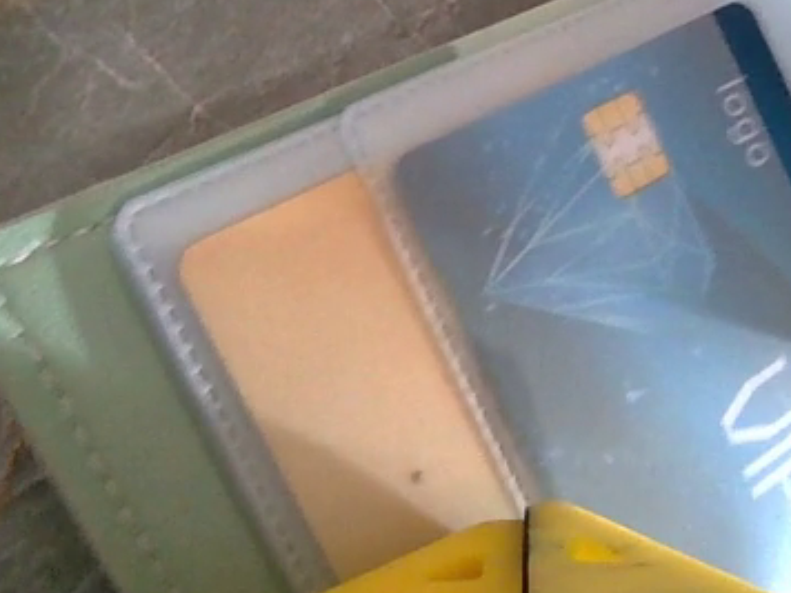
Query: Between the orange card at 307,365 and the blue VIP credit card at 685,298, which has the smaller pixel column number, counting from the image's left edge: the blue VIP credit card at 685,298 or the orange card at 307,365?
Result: The orange card
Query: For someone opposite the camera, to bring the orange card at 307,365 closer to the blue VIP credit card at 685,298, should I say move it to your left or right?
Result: Left
